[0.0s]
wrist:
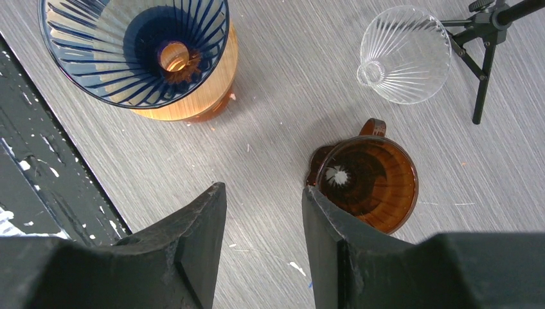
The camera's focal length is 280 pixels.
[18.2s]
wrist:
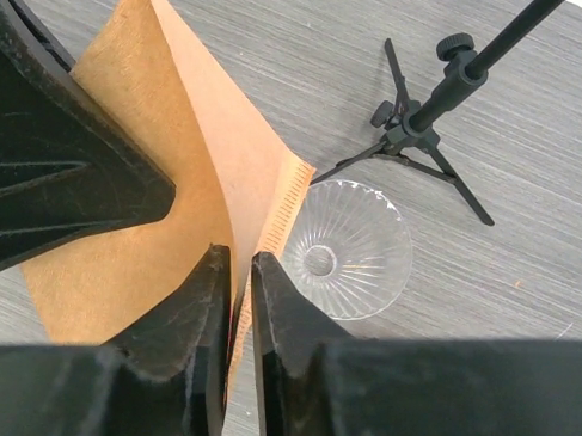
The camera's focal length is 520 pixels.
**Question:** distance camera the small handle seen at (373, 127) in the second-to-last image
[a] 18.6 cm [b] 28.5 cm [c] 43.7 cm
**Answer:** b

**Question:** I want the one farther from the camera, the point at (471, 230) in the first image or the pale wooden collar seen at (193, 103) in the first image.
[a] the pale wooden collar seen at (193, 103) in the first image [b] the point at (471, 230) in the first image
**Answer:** b

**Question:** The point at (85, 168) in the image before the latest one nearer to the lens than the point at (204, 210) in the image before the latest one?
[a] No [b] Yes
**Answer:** a

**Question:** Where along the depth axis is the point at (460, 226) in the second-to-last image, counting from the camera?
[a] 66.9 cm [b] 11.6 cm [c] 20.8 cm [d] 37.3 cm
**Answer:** d

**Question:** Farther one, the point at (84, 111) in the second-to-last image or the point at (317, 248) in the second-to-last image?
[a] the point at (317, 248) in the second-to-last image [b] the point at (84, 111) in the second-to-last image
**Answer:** b

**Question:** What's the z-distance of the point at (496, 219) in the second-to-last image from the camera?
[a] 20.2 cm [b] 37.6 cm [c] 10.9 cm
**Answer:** b

